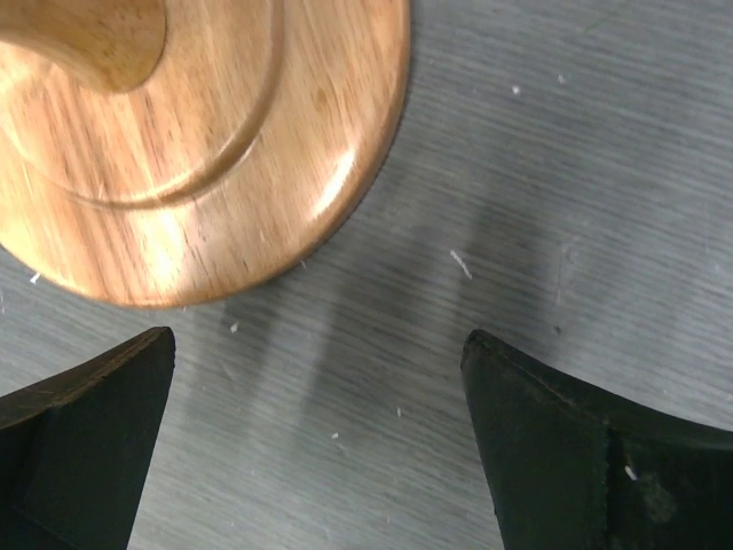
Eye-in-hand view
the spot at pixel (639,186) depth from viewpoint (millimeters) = 142
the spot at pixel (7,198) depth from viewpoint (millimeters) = 144
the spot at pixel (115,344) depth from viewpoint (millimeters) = 172
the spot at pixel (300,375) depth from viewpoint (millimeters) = 164
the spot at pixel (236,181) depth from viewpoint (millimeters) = 134
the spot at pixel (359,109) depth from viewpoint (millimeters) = 128
